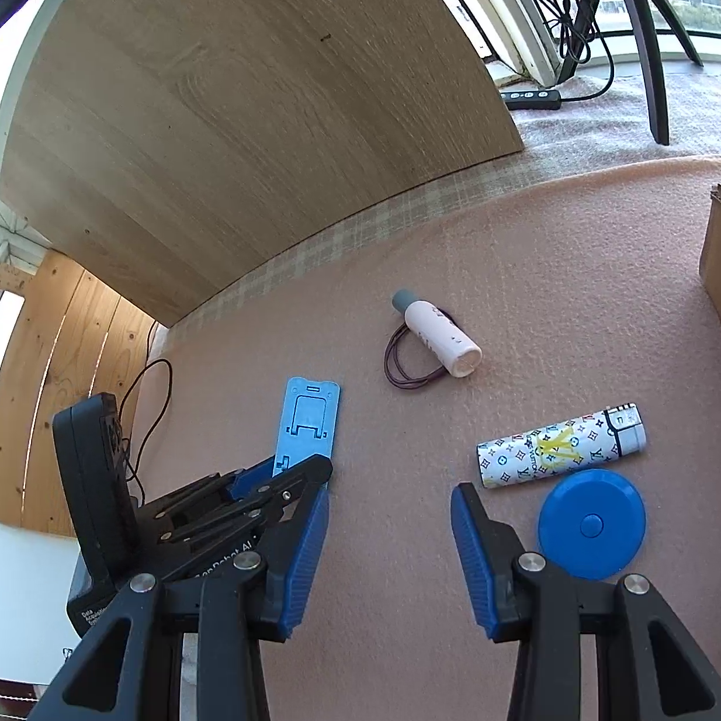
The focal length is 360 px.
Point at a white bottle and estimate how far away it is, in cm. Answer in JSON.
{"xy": [436, 330], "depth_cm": 18.8}
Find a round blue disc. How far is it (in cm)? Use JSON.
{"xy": [592, 518], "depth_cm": 12.8}
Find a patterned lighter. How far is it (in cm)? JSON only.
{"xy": [612, 433], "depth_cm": 13.5}
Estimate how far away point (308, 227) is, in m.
0.316
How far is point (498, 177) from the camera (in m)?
0.222
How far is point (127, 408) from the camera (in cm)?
48.9
